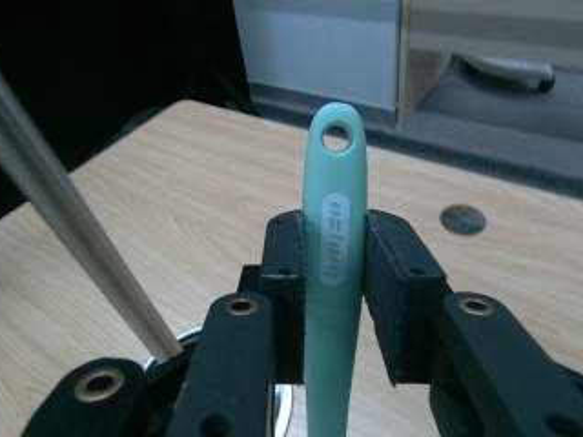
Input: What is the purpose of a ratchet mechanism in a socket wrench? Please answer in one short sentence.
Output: It allows a fastener to be turned in one direction without repositioning the wrench after each stroke.
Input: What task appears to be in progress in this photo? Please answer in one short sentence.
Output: A gripper is holding an upright utensil handle, possibly to move or use the utensil.
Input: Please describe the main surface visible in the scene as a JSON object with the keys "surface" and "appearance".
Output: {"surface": "table", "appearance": "light wood grain"}
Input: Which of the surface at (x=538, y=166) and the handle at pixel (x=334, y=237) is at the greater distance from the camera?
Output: That would be the surface at (x=538, y=166).
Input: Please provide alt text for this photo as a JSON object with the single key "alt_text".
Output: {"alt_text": "A black gripper holds a mint-green handle with a hole at its top, above a light wood-grain table."}
